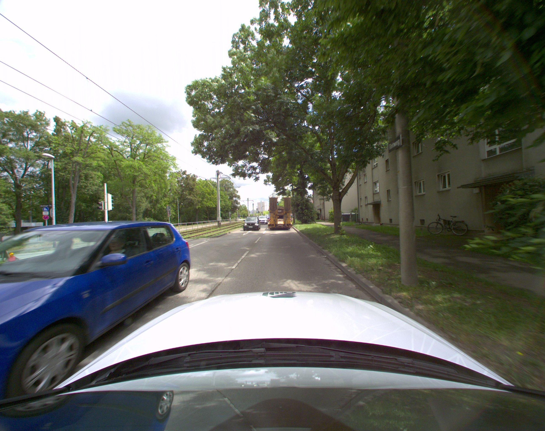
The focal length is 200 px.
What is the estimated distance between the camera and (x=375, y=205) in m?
22.6

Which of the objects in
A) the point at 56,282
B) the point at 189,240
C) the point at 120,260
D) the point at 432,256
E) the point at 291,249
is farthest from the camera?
the point at 291,249

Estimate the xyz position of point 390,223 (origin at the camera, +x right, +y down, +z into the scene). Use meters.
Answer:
(10.61, 0.87, 18.94)

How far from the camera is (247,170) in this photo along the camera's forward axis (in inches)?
559

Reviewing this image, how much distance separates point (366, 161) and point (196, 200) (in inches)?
1698

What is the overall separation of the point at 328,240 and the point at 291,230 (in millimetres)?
10128

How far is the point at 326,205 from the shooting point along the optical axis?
3734cm

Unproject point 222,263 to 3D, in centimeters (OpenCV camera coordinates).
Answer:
(-176, 159, 671)

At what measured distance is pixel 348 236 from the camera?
11449 millimetres

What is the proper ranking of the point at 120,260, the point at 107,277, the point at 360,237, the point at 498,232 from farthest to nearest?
1. the point at 360,237
2. the point at 120,260
3. the point at 107,277
4. the point at 498,232

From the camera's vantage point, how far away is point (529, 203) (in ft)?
6.29

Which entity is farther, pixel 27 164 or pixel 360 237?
pixel 27 164

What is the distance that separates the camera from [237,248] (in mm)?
9739

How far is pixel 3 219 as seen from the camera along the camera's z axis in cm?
2013

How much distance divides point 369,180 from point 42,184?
1568 inches

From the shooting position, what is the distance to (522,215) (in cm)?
181

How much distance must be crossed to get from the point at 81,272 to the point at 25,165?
38.7 m

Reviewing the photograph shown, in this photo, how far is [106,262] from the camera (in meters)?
2.47

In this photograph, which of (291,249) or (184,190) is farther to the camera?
(184,190)

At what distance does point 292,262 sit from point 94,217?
55766 mm

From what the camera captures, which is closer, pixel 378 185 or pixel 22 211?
pixel 378 185

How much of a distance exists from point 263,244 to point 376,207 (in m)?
16.6

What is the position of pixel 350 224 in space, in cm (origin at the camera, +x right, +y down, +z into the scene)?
(896, 121, 2475)
